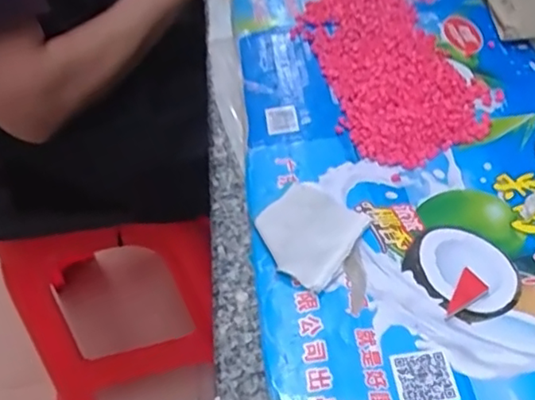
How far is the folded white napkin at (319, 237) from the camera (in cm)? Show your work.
Edge pixels: (257, 216), (342, 268)
True size ~ 7.2 cm
Apparent size = sqrt((342 - 257)**2 + (268 - 216)**2) = 100 px
Focal length ~ 610 px
Distance = focal length * true size / apparent size = 610 * 7.2 / 100 = 43.9 cm
